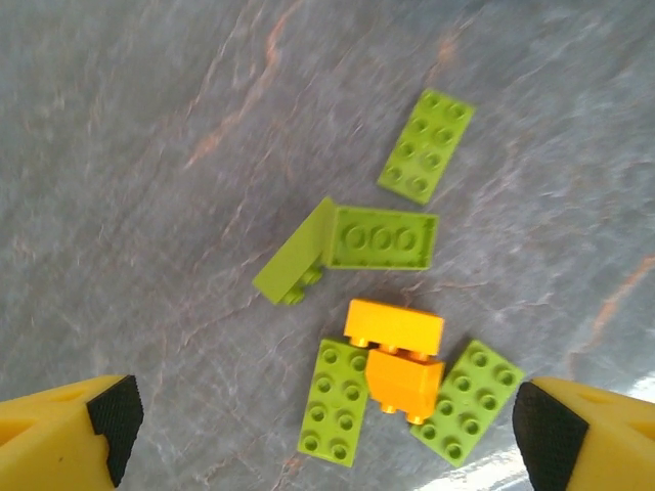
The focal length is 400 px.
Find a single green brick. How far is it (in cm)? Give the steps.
Pixel: (427, 146)
Opposite edges: (400, 195), (450, 97)
Size in the image = √((450 − 400)² + (195 − 97)²) = 110 px
True size ≈ 6.5 cm
Depth = focal length × true size ÷ size in the image = 400 × 6.5 ÷ 110 = 23.6 cm
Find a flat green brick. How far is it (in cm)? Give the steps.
Pixel: (340, 402)
Opposite edges: (324, 459), (349, 345)
Size in the image = √((349 − 324)² + (459 − 345)²) = 117 px
True size ≈ 6.4 cm
Depth = focal length × true size ÷ size in the image = 400 × 6.4 ÷ 117 = 21.9 cm
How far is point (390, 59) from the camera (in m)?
0.254
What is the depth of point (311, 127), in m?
0.259
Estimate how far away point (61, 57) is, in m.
0.298
